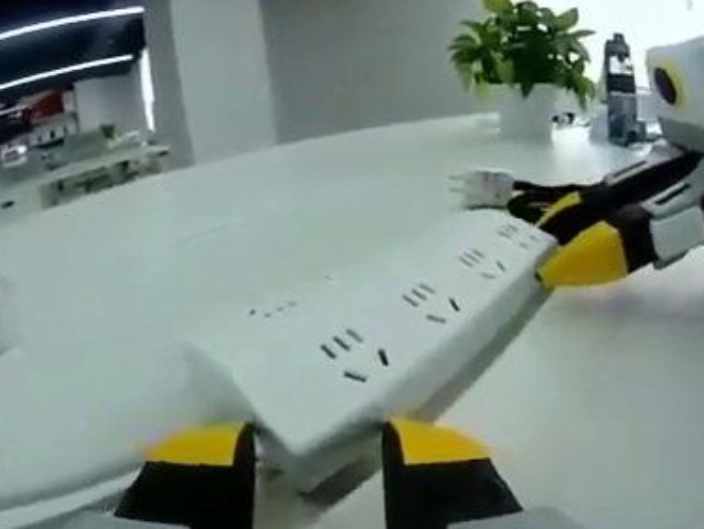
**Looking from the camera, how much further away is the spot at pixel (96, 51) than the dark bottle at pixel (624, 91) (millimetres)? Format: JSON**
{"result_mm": 2815}

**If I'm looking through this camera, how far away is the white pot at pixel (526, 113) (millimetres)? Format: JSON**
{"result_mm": 800}

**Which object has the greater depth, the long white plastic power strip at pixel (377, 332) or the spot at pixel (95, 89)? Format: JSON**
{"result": "spot at pixel (95, 89)"}

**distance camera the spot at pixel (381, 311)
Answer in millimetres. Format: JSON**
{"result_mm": 150}

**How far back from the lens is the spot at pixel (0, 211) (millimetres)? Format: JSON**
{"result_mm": 1470}

